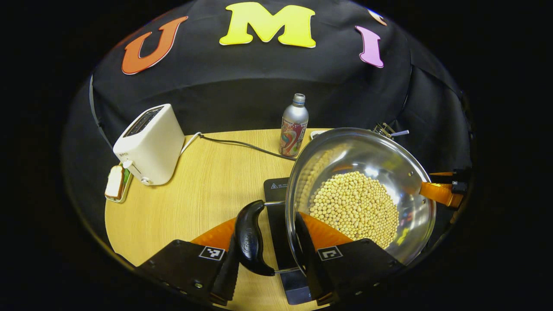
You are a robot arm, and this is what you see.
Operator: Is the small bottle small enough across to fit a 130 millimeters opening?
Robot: yes
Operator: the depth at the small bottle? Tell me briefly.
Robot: The small bottle is at a depth of 283 millimeters.
